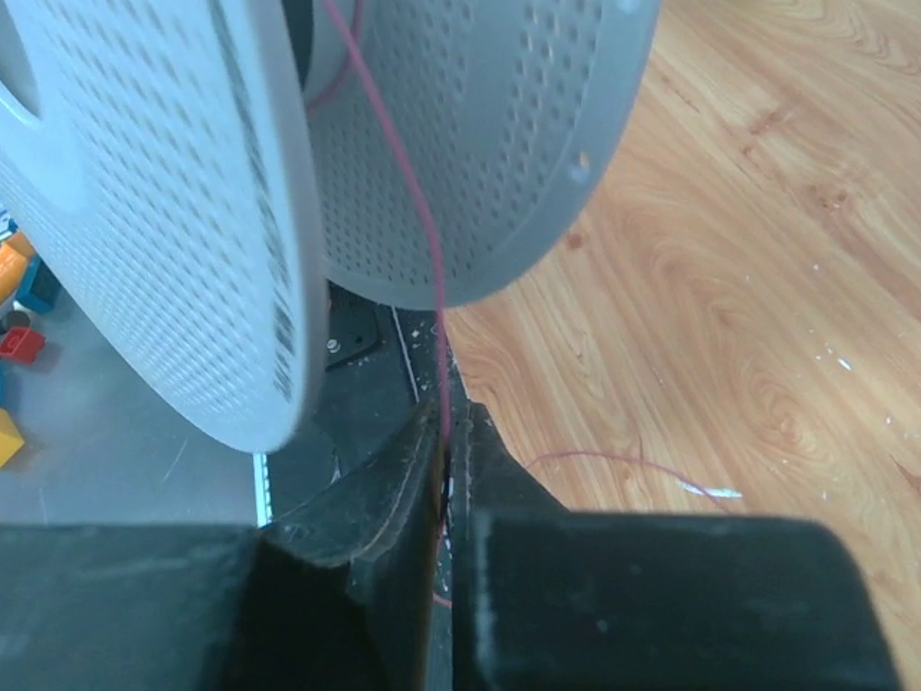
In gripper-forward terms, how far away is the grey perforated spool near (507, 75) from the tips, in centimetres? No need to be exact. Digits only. 2
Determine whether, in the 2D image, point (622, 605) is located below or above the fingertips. below
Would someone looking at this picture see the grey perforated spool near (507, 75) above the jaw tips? yes
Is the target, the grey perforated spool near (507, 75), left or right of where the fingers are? right
